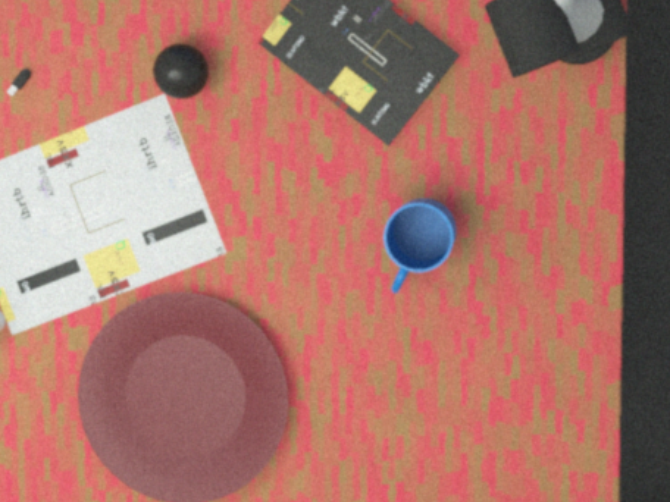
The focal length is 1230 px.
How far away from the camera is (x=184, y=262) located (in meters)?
1.53

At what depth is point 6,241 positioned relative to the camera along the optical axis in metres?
1.55

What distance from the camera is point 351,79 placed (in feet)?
4.81

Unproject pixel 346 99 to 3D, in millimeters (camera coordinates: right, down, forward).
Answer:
(13, -182, 1470)

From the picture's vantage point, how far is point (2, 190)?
154.9 centimetres

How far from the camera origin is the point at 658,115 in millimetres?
2156

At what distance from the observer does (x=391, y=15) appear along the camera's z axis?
57.20 inches

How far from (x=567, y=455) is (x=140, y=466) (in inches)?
20.82

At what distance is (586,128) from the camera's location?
57.00 inches

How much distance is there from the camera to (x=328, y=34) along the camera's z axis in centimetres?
146.5

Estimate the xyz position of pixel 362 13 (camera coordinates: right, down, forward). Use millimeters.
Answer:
(32, -283, 1457)

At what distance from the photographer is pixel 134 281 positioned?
1.54m

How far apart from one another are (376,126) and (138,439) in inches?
19.40

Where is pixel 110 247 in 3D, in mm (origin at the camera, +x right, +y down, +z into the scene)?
(-279, -5, 1537)
